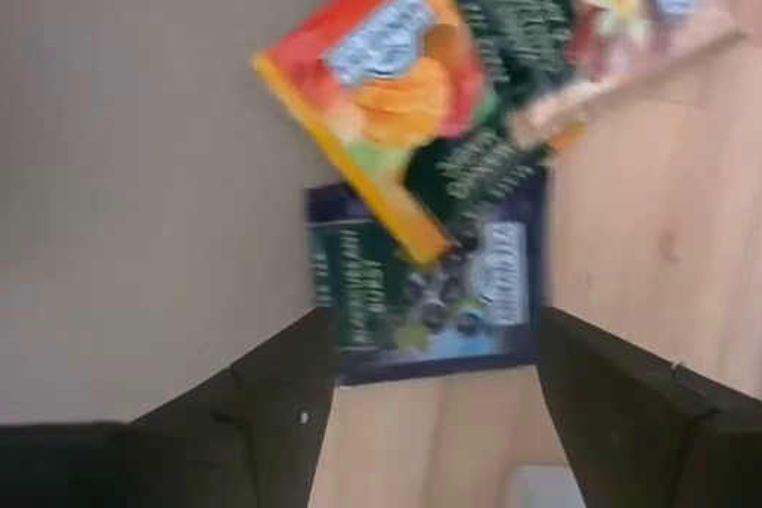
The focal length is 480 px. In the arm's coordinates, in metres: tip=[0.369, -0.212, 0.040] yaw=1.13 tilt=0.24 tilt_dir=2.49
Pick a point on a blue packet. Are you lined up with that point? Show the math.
Blue packet: pixel (428, 296)
Where the gripper would land: (422, 288)
Error right in the image ≈ 0.002 m
Error up in the image ≈ -0.002 m
Image right, in the arm's axes = (cos(yaw), sin(yaw)) = (cos(1.13), sin(1.13)) = (0.427, 0.904)
Image up, in the arm's axes = (-sin(yaw), cos(yaw)) = (-0.904, 0.427)
Move = error right * image right + error up * image up = 0.002 * (0.427, 0.904) + (-0.002) * (-0.904, 0.427) = (0.003, 0.001) m
Goal = tip + move = (0.369, -0.212) + (0.003, 0.001) = (0.372, -0.211) m
Distance to move = sqrt(0.003^2 + 0.001^2) = 0.003 m
Lined up (within 0.02 m)? 0.003 < 0.02, so yes
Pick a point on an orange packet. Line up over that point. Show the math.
Orange packet: pixel (369, 89)
Where the gripper would land: (422, 288)
Error right in the image ≈ -0.016 m
Error up in the image ≈ 0.059 m
Image right, in the arm's axes = (cos(yaw), sin(yaw)) = (cos(1.13), sin(1.13)) = (0.427, 0.904)
Image up, in the arm's axes = (-sin(yaw), cos(yaw)) = (-0.904, 0.427)
Move = error right * image right + error up * image up = -0.016 * (0.427, 0.904) + 0.059 * (-0.904, 0.427) = (-0.060, 0.011) m
Goal = tip + move = (0.369, -0.212) + (-0.060, 0.011) = (0.309, -0.201) m
Distance to move = sqrt((-0.060)^2 + 0.011^2) = 0.061 m
Lined up before moving (within 0.02 m)? 0.061 >= 0.02, so no
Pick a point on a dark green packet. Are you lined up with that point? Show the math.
Dark green packet: pixel (578, 37)
Where the gripper would land: (422, 288)
Error right in the image ≈ 0.045 m
Error up in the image ≈ 0.075 m
Image right, in the arm's axes = (cos(yaw), sin(yaw)) = (cos(1.13), sin(1.13)) = (0.427, 0.904)
Image up, in the arm's axes = (-sin(yaw), cos(yaw)) = (-0.904, 0.427)
Move = error right * image right + error up * image up = 0.045 * (0.427, 0.904) + 0.075 * (-0.904, 0.427) = (-0.049, 0.073) m
Goal = tip + move = (0.369, -0.212) + (-0.049, 0.073) = (0.320, -0.139) m
Distance to move = sqrt((-0.049)^2 + 0.073^2) = 0.088 m
Lined up (within 0.02 m)? 0.088 >= 0.02, so no
